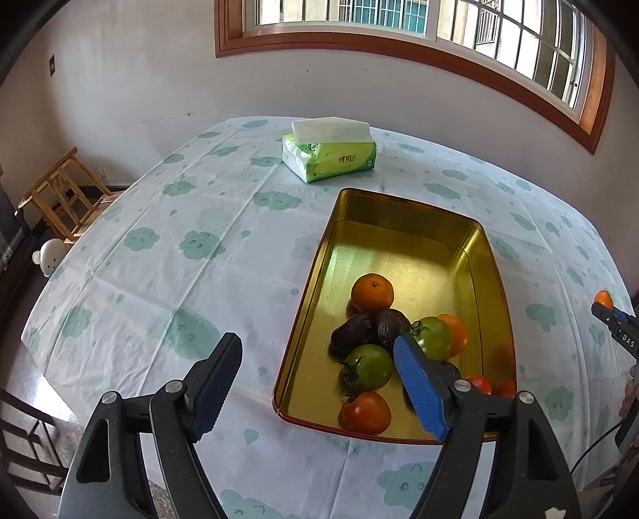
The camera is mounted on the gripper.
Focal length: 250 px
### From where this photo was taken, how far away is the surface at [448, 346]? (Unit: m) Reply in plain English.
The surface at [448, 346] has a depth from the camera of 0.156 m.

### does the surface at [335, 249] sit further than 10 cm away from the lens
Yes.

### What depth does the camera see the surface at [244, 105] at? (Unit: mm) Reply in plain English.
In this image, the depth of the surface at [244, 105] is roughly 775 mm.

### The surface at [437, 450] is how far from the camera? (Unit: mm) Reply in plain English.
From the lens, the surface at [437, 450] is about 141 mm away.

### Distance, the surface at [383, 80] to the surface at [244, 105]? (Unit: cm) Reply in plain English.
Between the surface at [383, 80] and the surface at [244, 105], the distance is 53.1 cm.

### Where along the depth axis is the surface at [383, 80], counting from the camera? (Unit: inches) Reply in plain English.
The surface at [383, 80] lies at roughly 23.7 in from the camera.

